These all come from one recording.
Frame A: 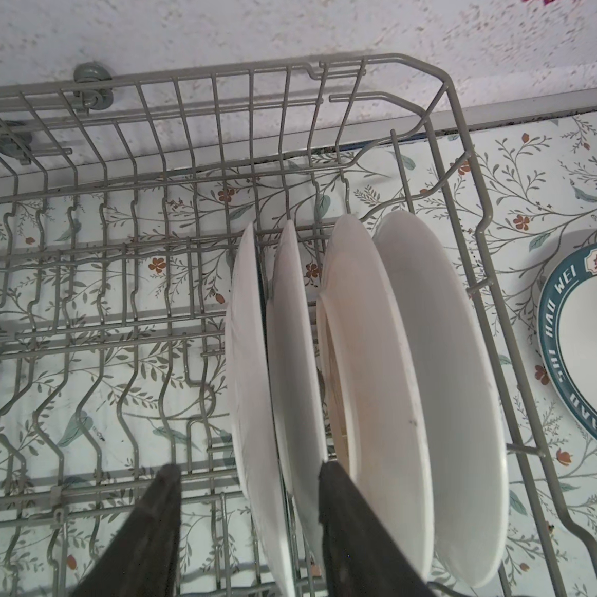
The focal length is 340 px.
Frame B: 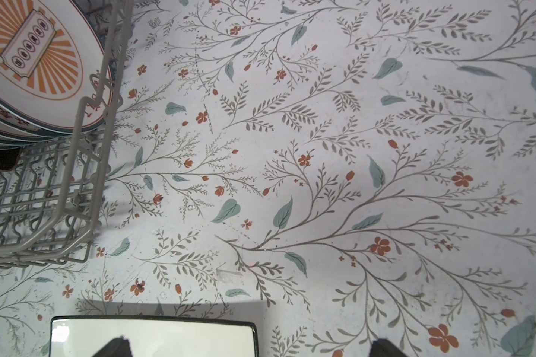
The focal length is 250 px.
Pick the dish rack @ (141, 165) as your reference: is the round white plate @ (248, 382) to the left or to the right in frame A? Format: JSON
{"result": "right"}
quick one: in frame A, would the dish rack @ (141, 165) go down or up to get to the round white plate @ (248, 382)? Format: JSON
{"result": "down"}
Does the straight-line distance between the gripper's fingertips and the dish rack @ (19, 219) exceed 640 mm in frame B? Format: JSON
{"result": false}
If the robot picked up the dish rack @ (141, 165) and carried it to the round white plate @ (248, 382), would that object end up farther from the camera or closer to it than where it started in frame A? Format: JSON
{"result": "closer"}
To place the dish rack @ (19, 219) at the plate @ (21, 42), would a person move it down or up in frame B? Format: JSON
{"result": "up"}
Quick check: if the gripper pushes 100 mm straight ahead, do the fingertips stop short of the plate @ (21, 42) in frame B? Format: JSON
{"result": true}
